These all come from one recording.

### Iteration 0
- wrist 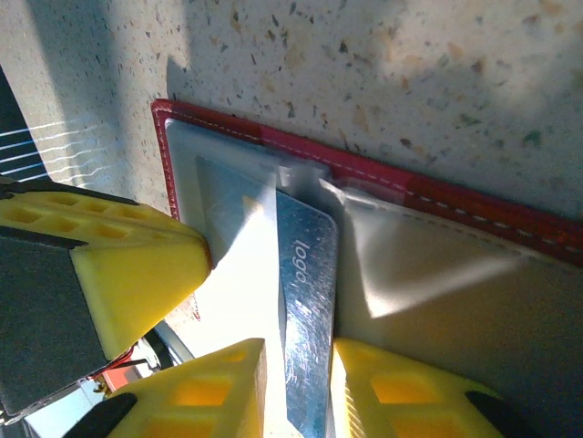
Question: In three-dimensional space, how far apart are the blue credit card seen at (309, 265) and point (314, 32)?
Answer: 5.1 centimetres

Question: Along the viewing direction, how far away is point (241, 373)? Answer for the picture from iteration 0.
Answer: 7.0 centimetres

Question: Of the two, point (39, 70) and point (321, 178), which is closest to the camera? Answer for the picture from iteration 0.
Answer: Point (321, 178)


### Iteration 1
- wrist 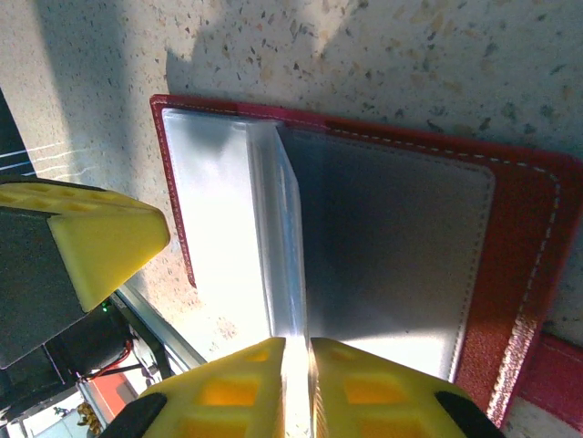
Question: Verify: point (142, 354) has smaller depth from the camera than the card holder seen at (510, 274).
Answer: Nope

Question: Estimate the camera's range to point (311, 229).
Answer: 11.3 centimetres

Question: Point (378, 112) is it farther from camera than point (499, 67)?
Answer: Yep


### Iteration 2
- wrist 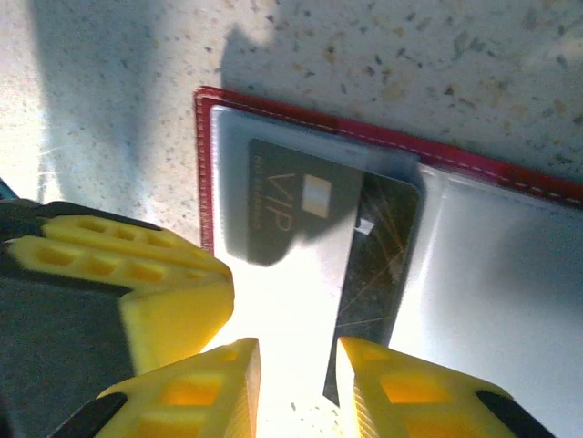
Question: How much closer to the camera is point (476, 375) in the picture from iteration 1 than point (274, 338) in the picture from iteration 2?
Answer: 5.1 centimetres

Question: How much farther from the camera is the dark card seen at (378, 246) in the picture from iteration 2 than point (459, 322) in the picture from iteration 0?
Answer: 2.7 centimetres

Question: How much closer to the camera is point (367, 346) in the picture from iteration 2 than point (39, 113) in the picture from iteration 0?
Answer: 26.8 centimetres

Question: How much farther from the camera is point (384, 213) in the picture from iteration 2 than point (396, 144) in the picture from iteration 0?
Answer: 2.3 centimetres

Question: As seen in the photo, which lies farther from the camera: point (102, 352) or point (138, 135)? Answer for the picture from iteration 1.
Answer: Point (102, 352)

